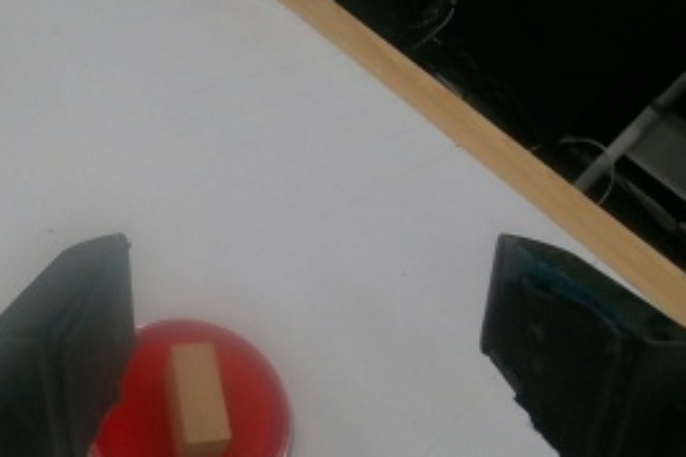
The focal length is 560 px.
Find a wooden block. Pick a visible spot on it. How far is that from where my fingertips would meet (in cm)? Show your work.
Where the fingertips would meet: at (308, 298), depth ≈ 11.2 cm
Wooden block: at (194, 404), depth ≈ 17.9 cm
Forward = object depth - fingertip depth = 17.9 - 11.2 = 6.7 cm
Right of the fingertips ≈ -3.1 cm
Down from the fingertips ≈ 3.9 cm
Total distance = √(forward² + right² + down²) = √(6.7² + (-3.1)² + 3.9²) = 8.3 cm
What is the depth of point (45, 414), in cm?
6.8
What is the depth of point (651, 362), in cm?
6.8
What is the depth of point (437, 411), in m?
0.250
